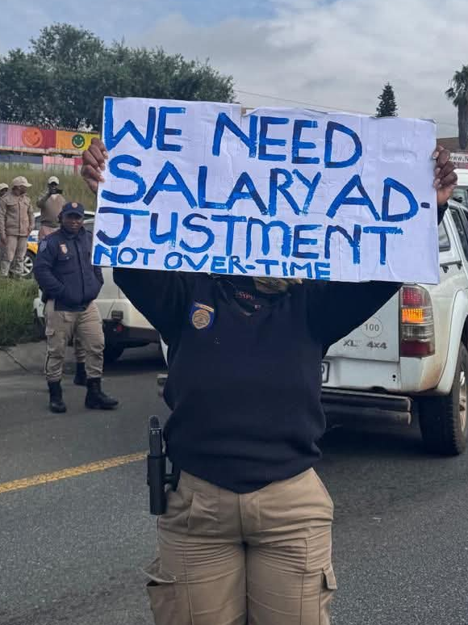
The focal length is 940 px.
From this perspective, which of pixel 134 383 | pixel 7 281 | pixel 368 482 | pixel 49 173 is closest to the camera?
pixel 368 482

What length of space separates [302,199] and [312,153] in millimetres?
148

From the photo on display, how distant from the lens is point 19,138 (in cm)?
4593

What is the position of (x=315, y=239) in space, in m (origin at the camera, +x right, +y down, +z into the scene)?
(0.25, -0.22, 2.89)

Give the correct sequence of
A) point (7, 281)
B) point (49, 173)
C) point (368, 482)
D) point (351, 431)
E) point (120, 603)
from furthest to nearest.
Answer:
point (49, 173), point (7, 281), point (351, 431), point (368, 482), point (120, 603)

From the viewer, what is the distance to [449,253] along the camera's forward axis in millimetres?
7284

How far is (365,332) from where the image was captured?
6.36 meters

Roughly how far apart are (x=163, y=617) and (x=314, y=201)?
1.29m

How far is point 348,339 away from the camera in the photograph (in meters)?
6.42

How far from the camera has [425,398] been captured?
660 cm

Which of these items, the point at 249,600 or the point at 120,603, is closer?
the point at 249,600

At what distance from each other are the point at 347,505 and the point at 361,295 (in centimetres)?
322

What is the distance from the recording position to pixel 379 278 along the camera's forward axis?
112 inches

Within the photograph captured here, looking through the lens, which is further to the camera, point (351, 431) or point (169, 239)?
point (351, 431)

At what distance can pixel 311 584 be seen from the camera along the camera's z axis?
2545 mm

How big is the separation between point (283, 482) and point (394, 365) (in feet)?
12.7

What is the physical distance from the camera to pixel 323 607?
2.56 meters

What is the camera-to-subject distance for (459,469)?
6.51 meters

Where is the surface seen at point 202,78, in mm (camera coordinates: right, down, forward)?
(-2005, -14827, 58968)

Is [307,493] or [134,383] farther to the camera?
[134,383]

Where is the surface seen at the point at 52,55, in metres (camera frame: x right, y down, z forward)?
(-14.16, -20.02, 71.67)

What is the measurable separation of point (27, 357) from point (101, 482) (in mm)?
4768

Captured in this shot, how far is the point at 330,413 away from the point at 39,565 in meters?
2.46
